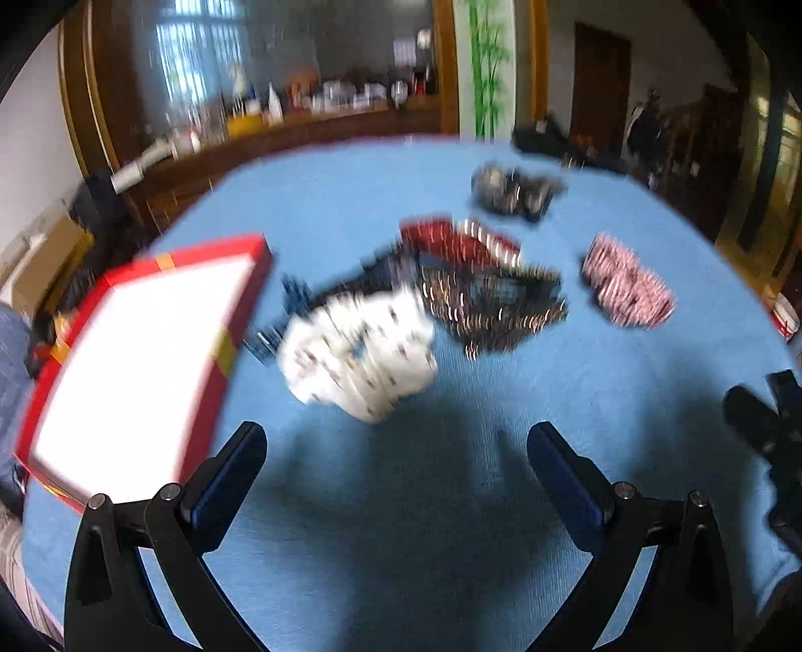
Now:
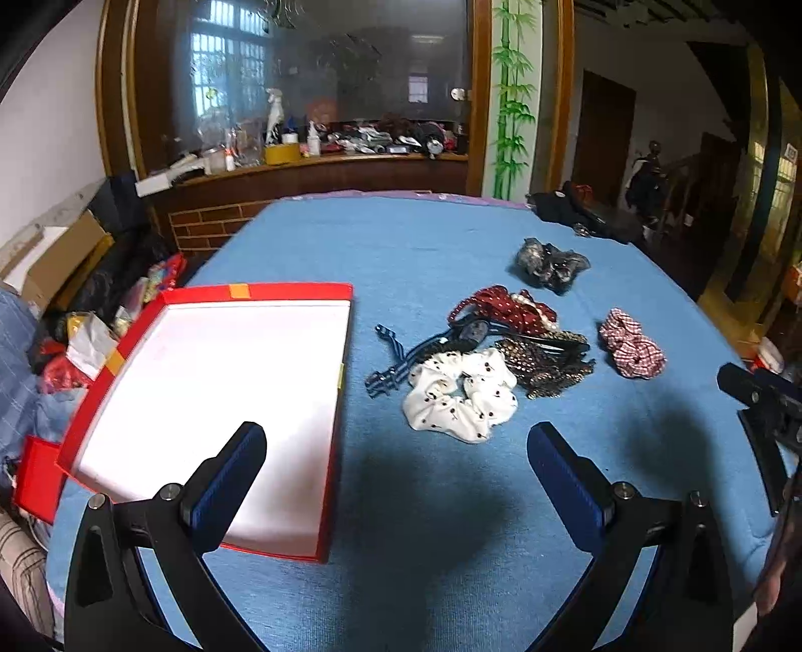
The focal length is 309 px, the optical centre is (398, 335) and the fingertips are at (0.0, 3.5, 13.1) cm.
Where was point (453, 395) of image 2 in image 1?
[342, 355]
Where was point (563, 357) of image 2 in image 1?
[519, 298]
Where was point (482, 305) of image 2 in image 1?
[408, 238]
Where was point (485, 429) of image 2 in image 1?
[379, 403]
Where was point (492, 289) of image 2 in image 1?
[426, 218]
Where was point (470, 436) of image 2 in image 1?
[361, 412]
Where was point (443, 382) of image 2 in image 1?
[325, 338]
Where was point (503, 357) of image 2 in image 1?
[420, 300]
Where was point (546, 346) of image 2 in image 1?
[495, 285]
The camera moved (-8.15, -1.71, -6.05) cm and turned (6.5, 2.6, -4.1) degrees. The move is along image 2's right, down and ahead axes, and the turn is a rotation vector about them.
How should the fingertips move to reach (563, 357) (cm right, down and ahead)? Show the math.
Match in image 1: (519, 298)
Lens distortion: too large to triangulate
Depth ≈ 24.9 cm
Right of the camera ≈ 14.8 cm
Down from the camera ≈ 1.9 cm
From the fingertips = (right, down, depth) - fingertips = (14.8, 1.9, 24.9) - (0.0, 3.5, 13.1) = (14.8, -1.6, 11.8) cm
If I closed now, would that point be between the fingertips? no
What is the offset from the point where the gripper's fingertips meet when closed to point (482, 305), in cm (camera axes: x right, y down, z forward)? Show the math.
Match in image 1: (408, 238)
Lens distortion: small
Without the rotation = (408, 238) rotated by (-6.5, -2.6, 4.1) degrees = (399, 276)
Shift in x = 399 - 482 = -83 px
Pixels from centre = 399 - 398 = 1 px
Depth = (focal length * move right - pixels from centre * move ahead) / shift = (309 * (-8.15) - 1 * (-6.05)) / (-83) = (-2518.35 - (-6.05)) / (-83) = -2512.3 / (-83) = 30.3 cm
Right of the camera ≈ 8.5 cm
Down from the camera ≈ -3.0 cm
From the fingertips = (right, down, depth) - fingertips = (8.5, -3.0, 30.3) - (0.0, 3.5, 13.1) = (8.5, -6.5, 17.2) cm
If I closed now, would that point be between the fingertips? no
